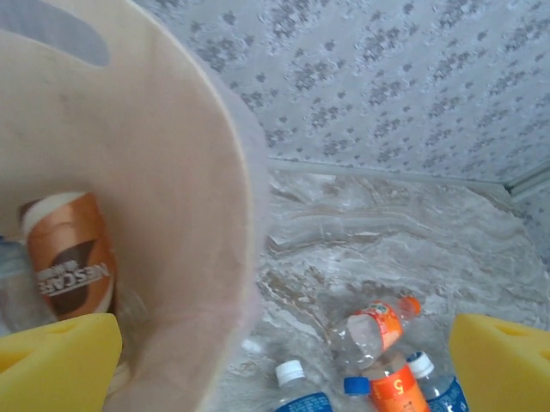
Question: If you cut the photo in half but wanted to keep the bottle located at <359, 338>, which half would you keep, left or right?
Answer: right

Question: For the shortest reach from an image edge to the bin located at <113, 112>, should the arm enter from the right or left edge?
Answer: left

